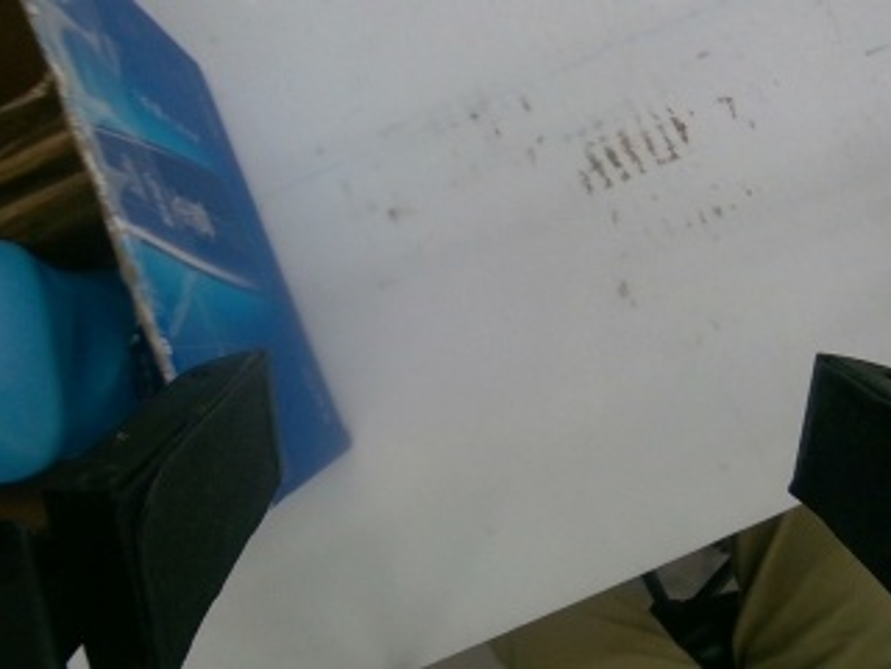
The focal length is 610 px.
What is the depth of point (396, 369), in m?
0.361
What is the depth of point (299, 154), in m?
0.361
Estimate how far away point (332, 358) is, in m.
0.360
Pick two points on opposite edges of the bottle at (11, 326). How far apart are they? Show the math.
True span ≈ 8.0 cm
Endpoints: (11, 243), (11, 480)
Apparent span = 480 − 243 = 237 px
